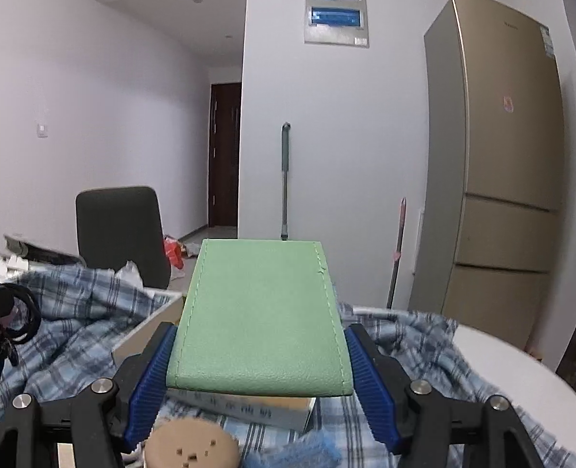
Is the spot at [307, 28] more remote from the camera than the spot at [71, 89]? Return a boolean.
False

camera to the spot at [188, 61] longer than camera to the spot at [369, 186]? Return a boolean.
True

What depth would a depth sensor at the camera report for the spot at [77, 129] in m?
It's roughly 1.63 meters from the lens.

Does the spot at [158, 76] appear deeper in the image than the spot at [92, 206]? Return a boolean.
True

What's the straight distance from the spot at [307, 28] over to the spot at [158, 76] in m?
Somewhere around 2.03 meters.

